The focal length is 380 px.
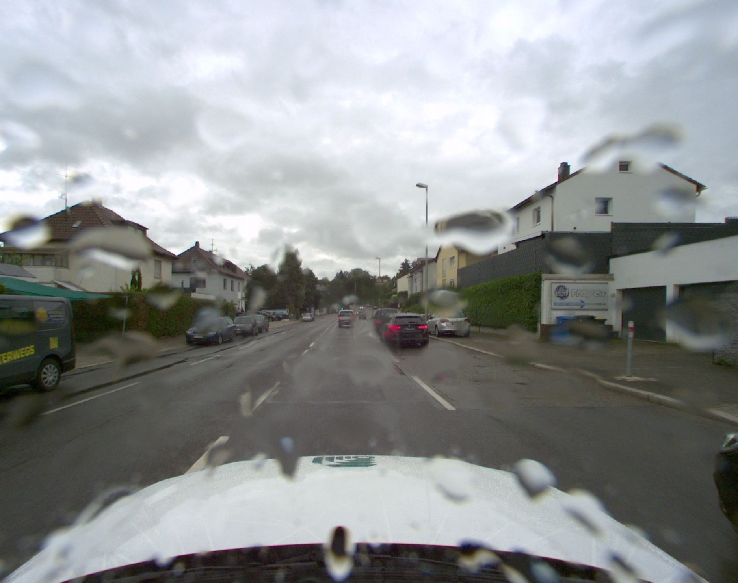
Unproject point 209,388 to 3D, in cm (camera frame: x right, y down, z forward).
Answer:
(-330, 198, 752)

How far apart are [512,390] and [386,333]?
8.55 metres

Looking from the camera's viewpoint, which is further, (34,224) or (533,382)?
(34,224)

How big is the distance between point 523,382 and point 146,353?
14.2m

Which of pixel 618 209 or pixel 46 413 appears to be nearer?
pixel 46 413

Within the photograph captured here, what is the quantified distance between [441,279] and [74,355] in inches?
1980

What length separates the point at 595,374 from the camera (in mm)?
8436

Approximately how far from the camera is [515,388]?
7499 millimetres

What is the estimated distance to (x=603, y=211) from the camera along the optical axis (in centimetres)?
2601

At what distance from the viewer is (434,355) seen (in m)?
13.2

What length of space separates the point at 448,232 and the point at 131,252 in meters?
37.9

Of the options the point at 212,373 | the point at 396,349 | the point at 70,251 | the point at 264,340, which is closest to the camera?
the point at 212,373

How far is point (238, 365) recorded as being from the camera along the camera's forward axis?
1140 centimetres

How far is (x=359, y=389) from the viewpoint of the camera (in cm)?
761

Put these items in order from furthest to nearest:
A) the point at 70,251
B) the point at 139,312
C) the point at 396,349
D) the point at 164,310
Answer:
the point at 70,251 → the point at 164,310 → the point at 139,312 → the point at 396,349

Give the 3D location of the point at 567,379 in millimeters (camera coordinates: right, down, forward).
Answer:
(4246, 1891, 8526)

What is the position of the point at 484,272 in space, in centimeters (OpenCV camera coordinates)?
(752, -116, 2604)

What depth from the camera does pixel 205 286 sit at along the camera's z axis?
47.7 meters

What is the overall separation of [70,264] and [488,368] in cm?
2872

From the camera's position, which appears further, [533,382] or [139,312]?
[139,312]

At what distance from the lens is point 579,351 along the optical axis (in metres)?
13.3

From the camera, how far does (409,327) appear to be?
15.8 meters

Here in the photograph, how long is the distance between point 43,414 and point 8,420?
42 cm
